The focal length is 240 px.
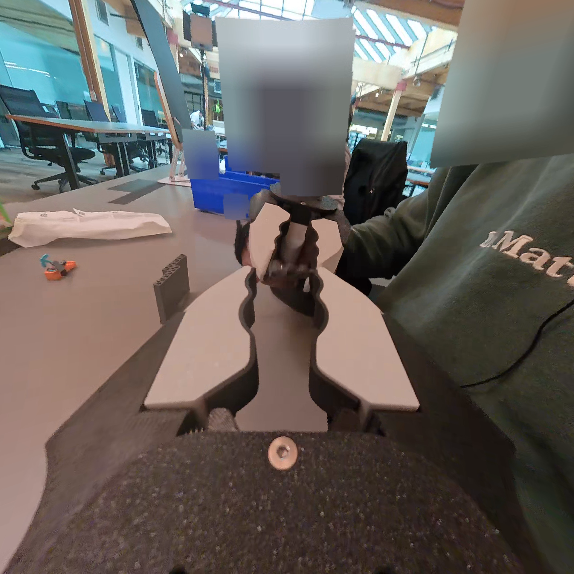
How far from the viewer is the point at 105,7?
466.1 cm

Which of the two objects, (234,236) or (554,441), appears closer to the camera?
(554,441)

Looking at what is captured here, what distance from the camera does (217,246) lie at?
1.719ft

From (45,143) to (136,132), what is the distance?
980 millimetres

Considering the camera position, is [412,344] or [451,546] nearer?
[451,546]

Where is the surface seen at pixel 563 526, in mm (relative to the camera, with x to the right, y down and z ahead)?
(148, 129, 129)

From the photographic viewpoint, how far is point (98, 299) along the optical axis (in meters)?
0.324

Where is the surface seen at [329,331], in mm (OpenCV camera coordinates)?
(15, 16, 85)

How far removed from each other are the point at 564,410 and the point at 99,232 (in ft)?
2.011

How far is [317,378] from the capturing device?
0.233ft

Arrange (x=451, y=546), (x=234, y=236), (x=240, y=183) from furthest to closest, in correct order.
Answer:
(x=240, y=183) → (x=234, y=236) → (x=451, y=546)

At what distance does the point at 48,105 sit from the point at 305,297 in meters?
6.715

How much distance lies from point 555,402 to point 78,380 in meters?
0.355

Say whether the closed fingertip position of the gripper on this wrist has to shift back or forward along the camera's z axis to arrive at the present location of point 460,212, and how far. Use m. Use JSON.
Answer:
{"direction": "forward", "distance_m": 0.108}

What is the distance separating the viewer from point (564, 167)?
6.77 inches

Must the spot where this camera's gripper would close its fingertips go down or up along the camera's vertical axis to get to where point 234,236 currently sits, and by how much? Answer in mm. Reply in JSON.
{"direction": "up", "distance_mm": 115}

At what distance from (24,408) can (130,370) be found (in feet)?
0.744

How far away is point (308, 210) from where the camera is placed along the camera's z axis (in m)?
0.236

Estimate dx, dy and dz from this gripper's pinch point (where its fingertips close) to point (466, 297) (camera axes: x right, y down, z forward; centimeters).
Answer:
(15.0, 1.8, 5.6)

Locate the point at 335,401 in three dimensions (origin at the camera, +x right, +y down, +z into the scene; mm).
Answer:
(14, 33, 69)

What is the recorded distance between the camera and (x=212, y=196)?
72.0cm

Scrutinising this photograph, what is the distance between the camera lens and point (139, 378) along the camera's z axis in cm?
6.7

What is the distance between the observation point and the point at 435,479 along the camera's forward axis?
0.150ft

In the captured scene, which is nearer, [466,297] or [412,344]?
[412,344]

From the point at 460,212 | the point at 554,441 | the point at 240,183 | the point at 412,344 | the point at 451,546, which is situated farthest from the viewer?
the point at 240,183

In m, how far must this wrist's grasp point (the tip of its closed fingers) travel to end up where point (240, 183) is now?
0.612

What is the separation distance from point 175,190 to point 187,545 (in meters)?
1.100
